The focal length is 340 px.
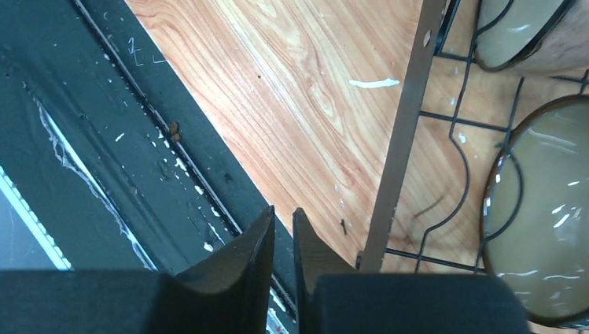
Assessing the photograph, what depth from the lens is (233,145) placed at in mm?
245

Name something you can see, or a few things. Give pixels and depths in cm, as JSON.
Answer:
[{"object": "black base rail", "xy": [85, 139], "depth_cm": 25.3}]

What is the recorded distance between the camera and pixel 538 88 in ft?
0.743

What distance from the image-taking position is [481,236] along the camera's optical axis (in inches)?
8.77

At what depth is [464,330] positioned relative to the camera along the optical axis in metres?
0.030

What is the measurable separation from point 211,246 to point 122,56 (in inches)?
6.13

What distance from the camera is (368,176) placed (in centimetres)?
23.8

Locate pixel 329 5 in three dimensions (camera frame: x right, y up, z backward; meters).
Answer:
(0.025, 0.112, -0.235)

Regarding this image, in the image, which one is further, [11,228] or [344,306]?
[11,228]

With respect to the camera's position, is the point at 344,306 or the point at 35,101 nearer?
the point at 344,306

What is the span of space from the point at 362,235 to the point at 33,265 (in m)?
0.252

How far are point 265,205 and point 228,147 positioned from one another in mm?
50

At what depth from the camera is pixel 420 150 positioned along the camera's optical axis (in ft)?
0.770

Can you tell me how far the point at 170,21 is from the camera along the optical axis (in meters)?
0.245

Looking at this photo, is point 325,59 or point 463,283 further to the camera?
point 325,59

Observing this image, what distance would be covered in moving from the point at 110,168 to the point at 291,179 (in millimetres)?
136

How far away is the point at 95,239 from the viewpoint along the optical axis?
0.253 metres

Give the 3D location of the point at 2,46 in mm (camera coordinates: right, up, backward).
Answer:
(-218, 89, -253)
